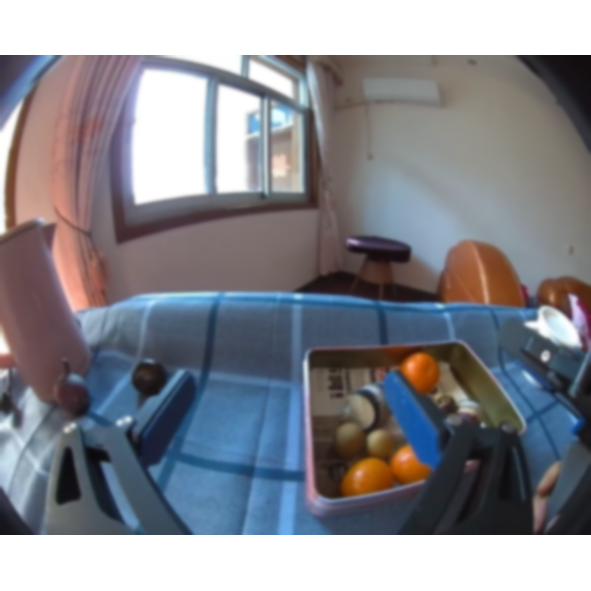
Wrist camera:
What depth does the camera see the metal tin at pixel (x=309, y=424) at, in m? approximately 0.14 metres
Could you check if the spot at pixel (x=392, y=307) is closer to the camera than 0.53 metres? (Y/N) Y
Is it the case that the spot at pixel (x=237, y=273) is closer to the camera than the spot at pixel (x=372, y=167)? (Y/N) Y
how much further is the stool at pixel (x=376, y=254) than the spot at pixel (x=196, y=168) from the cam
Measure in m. approximately 0.68 metres
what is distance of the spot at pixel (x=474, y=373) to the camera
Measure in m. approximately 0.19 metres
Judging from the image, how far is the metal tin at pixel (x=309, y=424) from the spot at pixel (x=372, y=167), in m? approximately 2.51 metres
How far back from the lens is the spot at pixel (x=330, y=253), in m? approximately 2.31 metres
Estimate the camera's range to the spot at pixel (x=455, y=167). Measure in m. approximately 1.44 metres
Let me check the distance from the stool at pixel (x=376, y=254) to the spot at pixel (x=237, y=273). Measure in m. approximately 1.13 metres
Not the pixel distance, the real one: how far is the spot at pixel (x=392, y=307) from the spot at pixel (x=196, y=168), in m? approximately 1.33 metres
